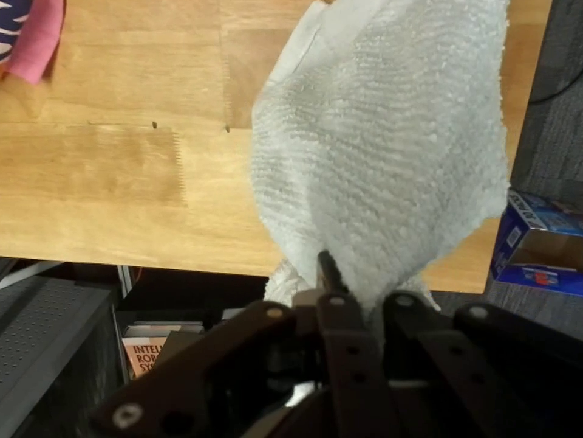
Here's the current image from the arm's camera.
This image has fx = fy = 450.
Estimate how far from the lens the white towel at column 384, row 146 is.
151 millimeters

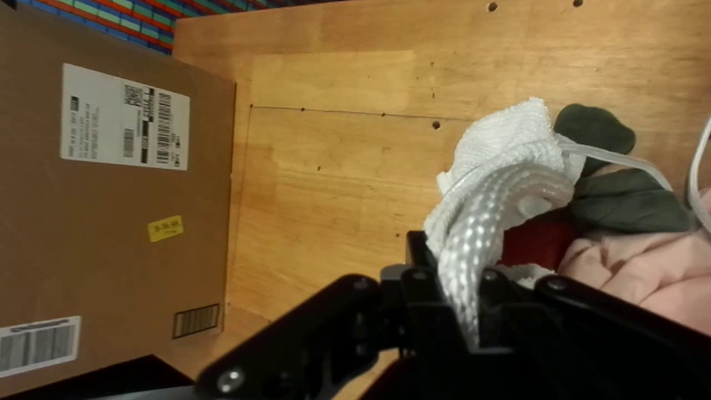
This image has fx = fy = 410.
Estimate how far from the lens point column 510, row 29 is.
414 millimeters

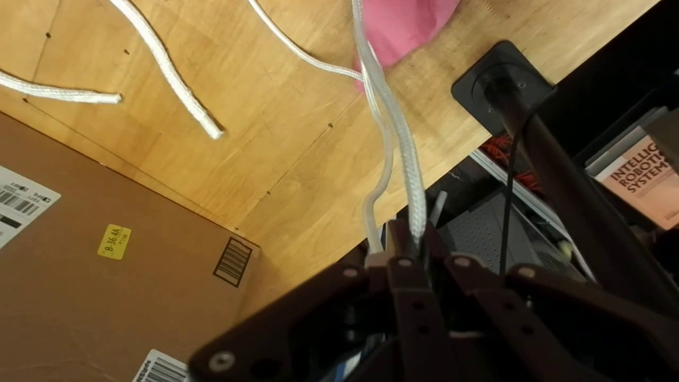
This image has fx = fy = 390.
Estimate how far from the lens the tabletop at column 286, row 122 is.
471 millimeters

